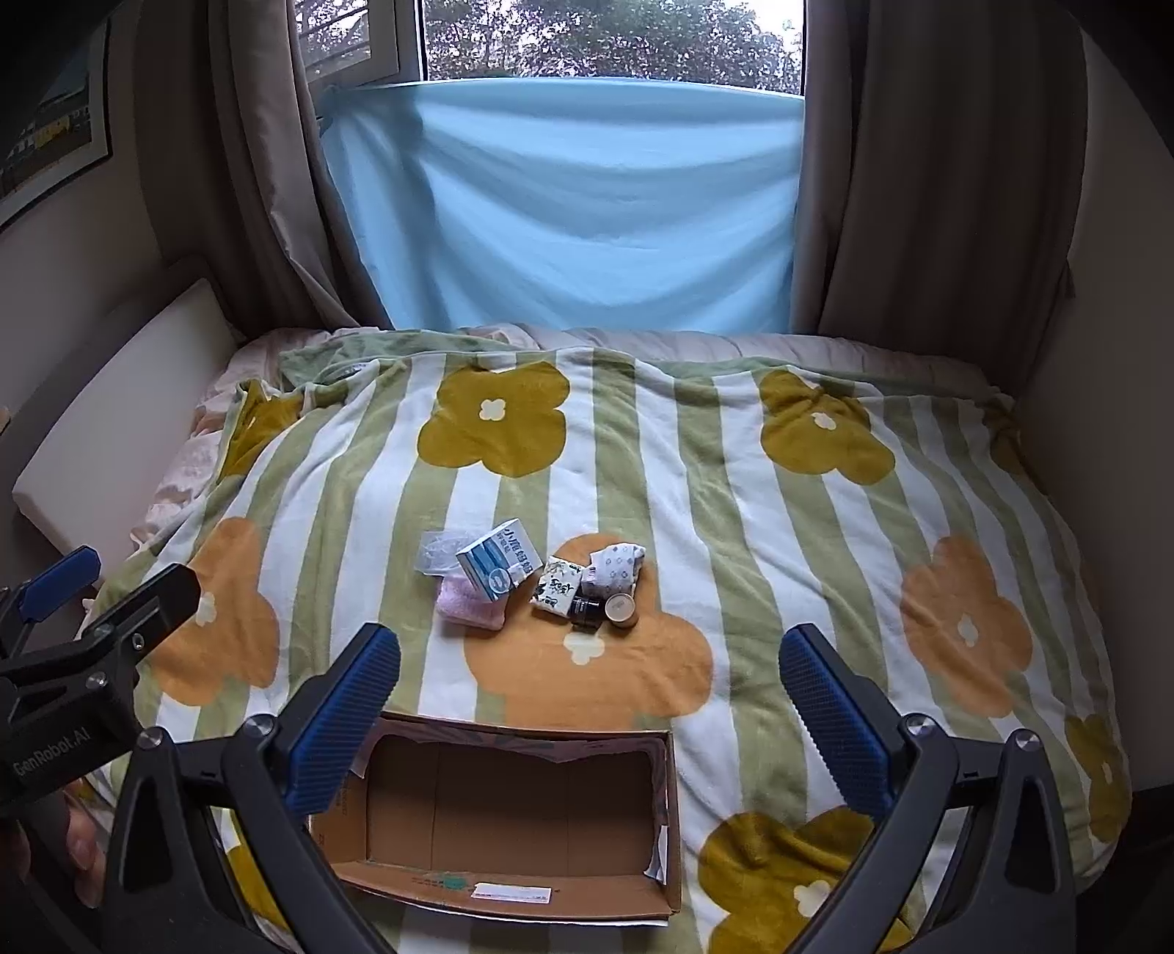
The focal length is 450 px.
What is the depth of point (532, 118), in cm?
69.5
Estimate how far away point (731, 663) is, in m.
0.45
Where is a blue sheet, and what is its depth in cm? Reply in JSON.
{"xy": [564, 203], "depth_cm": 85.4}
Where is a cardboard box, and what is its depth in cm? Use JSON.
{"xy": [458, 816], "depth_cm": 35.7}
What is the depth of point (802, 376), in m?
0.74
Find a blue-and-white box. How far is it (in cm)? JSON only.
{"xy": [503, 558], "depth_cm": 50.0}
